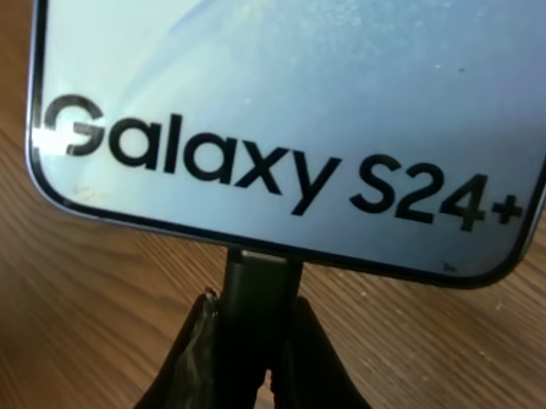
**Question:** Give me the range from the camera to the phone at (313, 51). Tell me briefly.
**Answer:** Estimated at 2.5 inches.

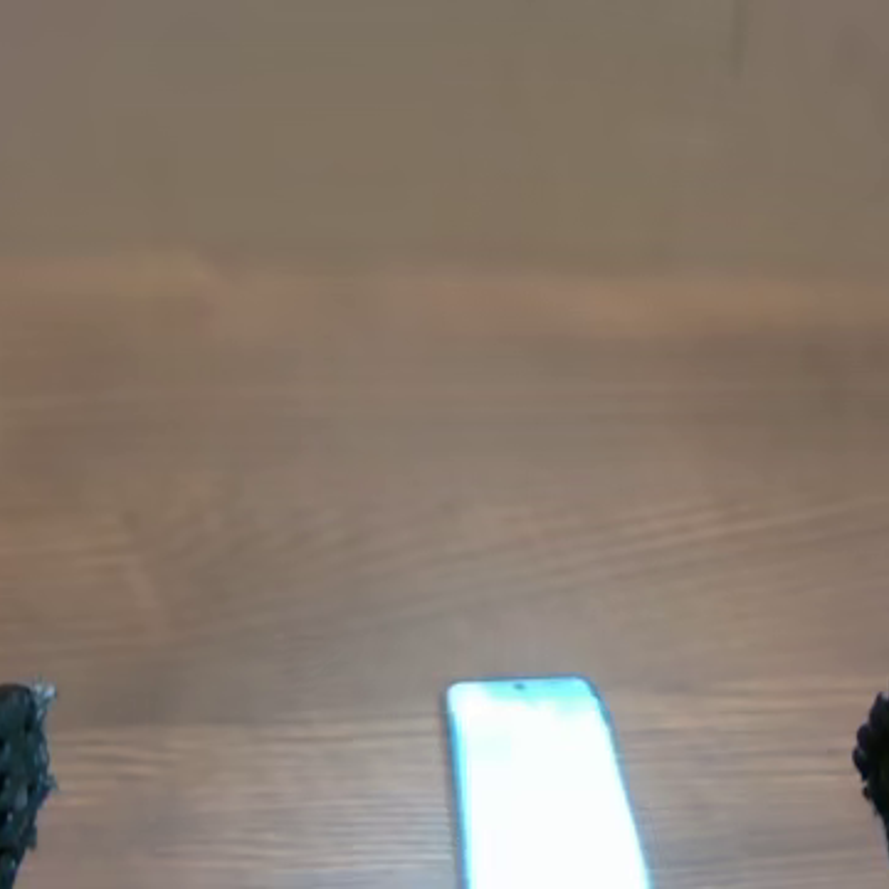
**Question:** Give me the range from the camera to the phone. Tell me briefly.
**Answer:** Estimated at 13.9 inches.

